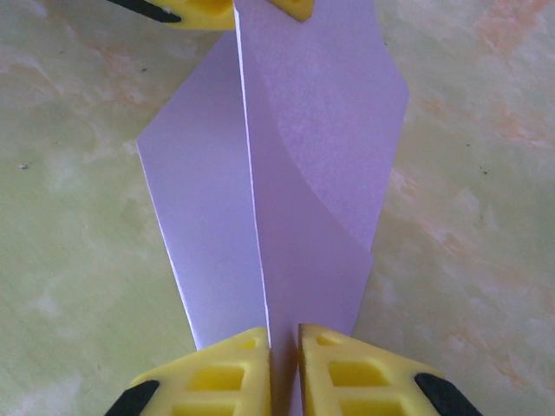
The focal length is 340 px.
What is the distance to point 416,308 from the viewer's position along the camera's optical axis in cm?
12.9

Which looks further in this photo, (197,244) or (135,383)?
(197,244)

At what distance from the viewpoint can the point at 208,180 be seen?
5.09 inches

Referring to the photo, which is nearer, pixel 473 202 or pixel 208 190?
pixel 208 190

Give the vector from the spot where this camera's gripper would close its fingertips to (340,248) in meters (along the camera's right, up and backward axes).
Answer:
(0.020, 0.022, -0.031)

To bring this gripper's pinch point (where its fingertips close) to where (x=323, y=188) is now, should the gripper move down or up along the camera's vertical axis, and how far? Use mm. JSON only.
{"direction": "up", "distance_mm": 44}

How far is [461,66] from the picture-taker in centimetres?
20.5

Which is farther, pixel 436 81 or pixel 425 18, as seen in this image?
pixel 425 18

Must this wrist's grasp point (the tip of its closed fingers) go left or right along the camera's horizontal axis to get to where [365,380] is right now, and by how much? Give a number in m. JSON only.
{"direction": "right", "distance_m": 0.017}

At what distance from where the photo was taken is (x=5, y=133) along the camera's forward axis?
0.117m

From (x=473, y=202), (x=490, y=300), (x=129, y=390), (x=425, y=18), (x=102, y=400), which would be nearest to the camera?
(x=129, y=390)

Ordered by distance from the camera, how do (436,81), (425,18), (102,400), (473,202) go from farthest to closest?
1. (425,18)
2. (436,81)
3. (473,202)
4. (102,400)

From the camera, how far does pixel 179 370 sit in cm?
6.8

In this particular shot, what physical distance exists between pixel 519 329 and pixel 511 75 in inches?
6.45

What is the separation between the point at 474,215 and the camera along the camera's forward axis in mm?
157

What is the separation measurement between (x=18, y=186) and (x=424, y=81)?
196 millimetres

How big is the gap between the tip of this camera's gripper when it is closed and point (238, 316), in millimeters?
24

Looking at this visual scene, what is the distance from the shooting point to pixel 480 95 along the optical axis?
197mm

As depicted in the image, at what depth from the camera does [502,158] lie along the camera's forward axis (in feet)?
0.587

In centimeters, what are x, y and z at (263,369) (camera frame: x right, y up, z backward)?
(-0.3, -3.2, -6.8)

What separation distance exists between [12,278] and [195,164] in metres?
0.068

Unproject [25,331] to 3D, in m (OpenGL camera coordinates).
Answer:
(-0.072, -0.035, -0.095)

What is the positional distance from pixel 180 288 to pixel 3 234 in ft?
0.186

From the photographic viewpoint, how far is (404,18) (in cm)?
21.0

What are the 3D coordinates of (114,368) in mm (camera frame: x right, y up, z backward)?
(-48, -46, -97)

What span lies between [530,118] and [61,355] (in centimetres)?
25.6

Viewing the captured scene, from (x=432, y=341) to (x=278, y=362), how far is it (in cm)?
7.0
